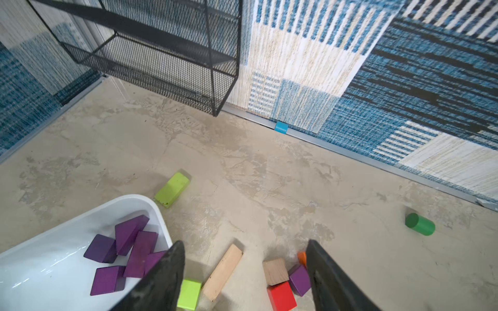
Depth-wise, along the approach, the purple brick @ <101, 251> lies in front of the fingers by 11 centimeters.
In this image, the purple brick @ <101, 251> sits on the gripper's left.
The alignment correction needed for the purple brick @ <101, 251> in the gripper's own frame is 21 centimeters to the left and 14 centimeters down.
